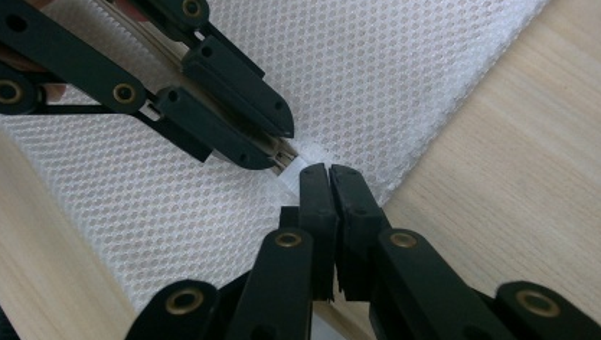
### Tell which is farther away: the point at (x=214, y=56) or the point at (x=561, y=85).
the point at (x=561, y=85)

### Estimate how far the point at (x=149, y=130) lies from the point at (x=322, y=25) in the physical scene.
approx. 8.5 cm

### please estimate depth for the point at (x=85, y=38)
approx. 14.8 cm

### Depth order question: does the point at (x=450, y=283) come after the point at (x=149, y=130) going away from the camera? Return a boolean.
false

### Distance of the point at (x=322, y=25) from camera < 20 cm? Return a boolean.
true

